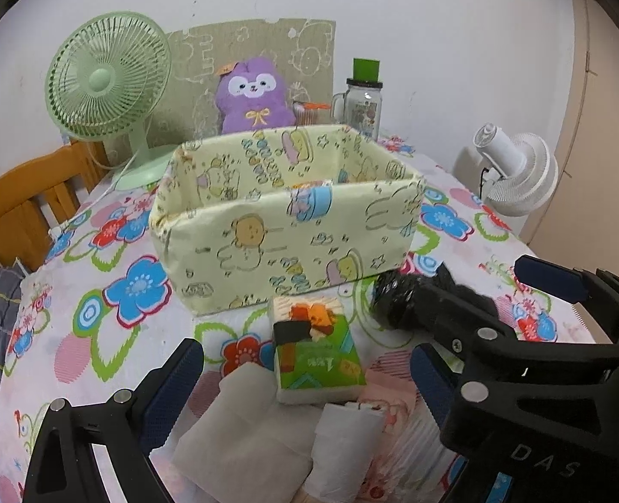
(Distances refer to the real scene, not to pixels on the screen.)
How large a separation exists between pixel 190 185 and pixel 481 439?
287 millimetres

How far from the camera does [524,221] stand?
979 mm

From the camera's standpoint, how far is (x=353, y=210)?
171 millimetres

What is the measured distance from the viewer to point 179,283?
164 millimetres

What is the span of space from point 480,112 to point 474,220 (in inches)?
23.40

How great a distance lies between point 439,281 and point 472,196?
278 millimetres

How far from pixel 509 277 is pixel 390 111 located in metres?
0.53

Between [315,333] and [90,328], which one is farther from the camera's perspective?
[90,328]

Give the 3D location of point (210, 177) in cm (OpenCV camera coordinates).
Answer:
(-10.8, -8.2, 26.7)

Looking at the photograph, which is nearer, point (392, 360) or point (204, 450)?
point (204, 450)

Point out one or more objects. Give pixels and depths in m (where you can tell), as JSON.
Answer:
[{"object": "white roll", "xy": [341, 452], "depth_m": 0.107}, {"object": "green tissue pack", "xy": [315, 349], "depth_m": 0.147}, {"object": "purple plush", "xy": [254, 96], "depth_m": 0.414}, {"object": "green desk fan", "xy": [108, 80]}, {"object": "white folded cloth", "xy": [238, 452], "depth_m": 0.108}, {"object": "pale yellow fabric box", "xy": [285, 225], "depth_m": 0.161}]

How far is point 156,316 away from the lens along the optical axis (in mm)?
197

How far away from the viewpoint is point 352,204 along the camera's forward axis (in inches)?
6.59

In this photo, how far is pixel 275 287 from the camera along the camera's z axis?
199 millimetres

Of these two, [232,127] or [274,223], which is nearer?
[274,223]

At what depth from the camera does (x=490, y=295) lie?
220 millimetres

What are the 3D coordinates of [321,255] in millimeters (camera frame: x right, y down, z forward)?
(9, 3, 190)

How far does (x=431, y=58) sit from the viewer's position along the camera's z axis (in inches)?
19.71
